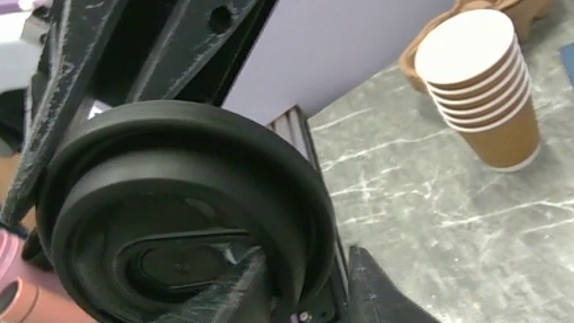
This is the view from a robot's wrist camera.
Not the length, the width: how wide is the tan paper cup at <466, 49> (millimeters)? Answer in JSON.
=> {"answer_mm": 88}
